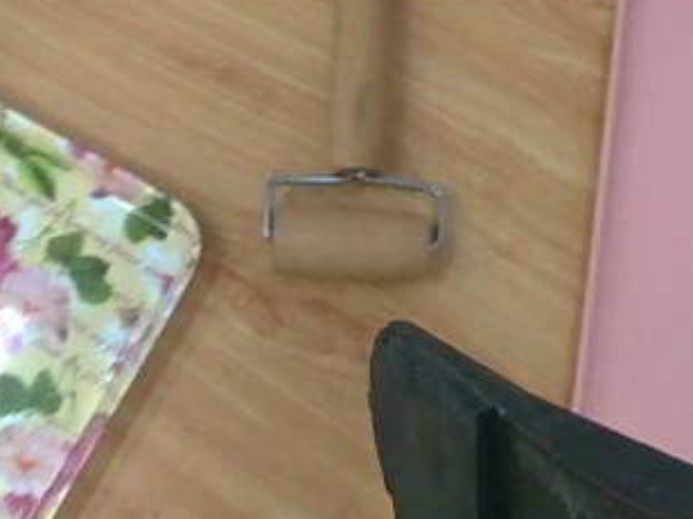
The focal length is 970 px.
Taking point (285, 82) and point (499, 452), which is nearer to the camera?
point (499, 452)

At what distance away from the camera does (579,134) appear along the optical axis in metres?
0.42

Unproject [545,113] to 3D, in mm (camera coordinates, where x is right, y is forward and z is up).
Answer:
(80, 425, 61)

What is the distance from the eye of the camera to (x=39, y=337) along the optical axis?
0.40m

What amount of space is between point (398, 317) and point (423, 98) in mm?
94

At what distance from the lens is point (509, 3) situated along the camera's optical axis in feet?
1.42

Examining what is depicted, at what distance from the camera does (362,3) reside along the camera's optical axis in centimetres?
41.3

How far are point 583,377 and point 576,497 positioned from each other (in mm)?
323

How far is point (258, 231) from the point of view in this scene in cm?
41.4

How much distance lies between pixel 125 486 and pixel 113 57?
0.621ft

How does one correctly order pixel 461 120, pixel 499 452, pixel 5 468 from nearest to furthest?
pixel 499 452
pixel 5 468
pixel 461 120

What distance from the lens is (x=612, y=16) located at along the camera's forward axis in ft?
1.42

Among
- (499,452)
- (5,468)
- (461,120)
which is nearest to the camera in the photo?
(499,452)

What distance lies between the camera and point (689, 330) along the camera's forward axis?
0.41 metres

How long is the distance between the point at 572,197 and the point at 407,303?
0.260 feet

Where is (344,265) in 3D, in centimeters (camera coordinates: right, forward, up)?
(-0.2, 39.6, -0.2)

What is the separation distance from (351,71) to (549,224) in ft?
0.33

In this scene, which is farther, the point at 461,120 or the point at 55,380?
the point at 461,120

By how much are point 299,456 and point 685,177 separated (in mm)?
189

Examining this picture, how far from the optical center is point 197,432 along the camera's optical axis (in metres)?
0.40

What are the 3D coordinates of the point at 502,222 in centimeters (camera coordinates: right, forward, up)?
(6.1, 41.6, 1.6)

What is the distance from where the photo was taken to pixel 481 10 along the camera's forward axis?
1.421 ft

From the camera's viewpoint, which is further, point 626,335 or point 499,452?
point 626,335
